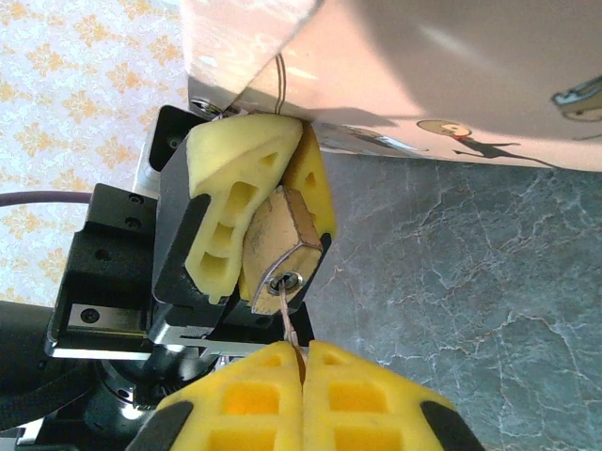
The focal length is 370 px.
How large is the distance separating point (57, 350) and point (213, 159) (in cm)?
8.3

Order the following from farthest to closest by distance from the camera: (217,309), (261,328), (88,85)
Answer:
(88,85) > (261,328) > (217,309)

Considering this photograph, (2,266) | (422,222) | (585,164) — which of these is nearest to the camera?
(585,164)

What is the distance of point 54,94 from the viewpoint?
63.8 cm

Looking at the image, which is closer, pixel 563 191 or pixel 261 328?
pixel 563 191

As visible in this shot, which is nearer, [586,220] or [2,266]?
[586,220]

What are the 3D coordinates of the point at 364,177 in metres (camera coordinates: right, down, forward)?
(0.037, -0.028, 0.226)

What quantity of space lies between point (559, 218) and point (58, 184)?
2.415 feet

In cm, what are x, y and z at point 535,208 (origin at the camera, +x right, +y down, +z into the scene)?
(7.5, -0.5, 11.8)

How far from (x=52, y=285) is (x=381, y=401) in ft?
2.390

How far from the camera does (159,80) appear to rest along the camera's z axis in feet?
2.295

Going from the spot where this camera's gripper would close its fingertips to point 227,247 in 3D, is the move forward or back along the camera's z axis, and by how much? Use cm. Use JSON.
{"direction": "forward", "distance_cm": 2.6}

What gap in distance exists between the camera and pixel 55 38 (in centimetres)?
63.8

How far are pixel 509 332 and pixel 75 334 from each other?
147 millimetres

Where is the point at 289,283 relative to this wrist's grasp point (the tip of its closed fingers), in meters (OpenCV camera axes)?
(-0.005, -0.018, 0.012)

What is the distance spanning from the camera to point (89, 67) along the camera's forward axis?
65.8cm

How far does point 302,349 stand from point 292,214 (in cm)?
3.7

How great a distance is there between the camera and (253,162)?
0.364ft

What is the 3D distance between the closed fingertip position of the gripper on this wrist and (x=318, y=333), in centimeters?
17.6

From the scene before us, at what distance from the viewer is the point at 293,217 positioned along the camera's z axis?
0.335 feet

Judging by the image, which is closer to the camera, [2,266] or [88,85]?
[2,266]

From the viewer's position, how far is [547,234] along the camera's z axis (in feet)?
0.373

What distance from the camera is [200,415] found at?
0.197 feet

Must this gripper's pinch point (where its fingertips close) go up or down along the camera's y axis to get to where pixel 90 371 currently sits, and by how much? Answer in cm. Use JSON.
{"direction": "down", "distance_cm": 3.9}

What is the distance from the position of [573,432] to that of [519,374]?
0.019 meters

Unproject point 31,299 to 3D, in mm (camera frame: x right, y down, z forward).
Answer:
(-469, 132, 624)

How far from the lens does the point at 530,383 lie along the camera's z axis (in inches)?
4.45
